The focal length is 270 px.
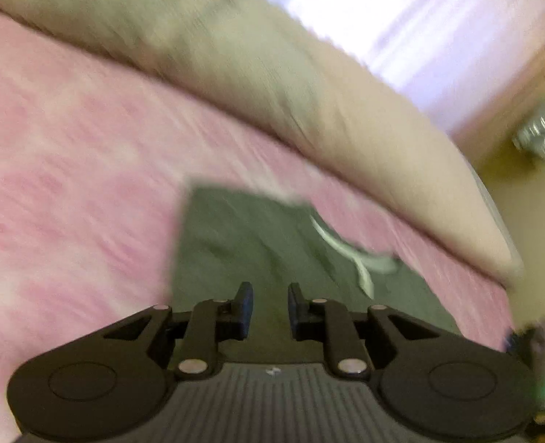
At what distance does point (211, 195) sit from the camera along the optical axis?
0.915ft

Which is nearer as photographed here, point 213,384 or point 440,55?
point 213,384

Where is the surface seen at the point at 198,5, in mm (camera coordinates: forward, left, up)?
(327, 119, 351)

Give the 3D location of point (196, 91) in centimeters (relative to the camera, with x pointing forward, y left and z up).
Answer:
(35.5, 11.0, 19.0)

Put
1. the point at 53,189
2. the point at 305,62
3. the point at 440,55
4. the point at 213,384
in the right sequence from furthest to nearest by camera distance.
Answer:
1. the point at 440,55
2. the point at 305,62
3. the point at 53,189
4. the point at 213,384

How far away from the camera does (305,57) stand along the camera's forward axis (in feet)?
1.392

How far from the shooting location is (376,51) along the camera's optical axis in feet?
3.791

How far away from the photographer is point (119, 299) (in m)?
0.175

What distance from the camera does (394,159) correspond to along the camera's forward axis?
452 mm

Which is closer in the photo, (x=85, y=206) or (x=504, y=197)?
(x=85, y=206)

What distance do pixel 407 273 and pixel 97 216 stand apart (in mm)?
435

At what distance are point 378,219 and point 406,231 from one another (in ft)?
0.295

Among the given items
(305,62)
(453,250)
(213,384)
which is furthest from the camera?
(453,250)

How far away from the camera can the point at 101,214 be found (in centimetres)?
20.1

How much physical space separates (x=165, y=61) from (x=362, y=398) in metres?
0.417

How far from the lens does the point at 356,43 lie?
1.145 metres

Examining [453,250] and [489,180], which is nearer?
[453,250]

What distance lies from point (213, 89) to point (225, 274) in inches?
10.49

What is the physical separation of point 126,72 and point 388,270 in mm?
488

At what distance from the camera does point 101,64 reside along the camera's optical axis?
0.295 meters

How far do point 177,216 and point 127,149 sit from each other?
0.096 m

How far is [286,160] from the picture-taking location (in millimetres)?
388

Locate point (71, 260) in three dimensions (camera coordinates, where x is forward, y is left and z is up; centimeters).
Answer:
(16.7, 15.5, -2.9)
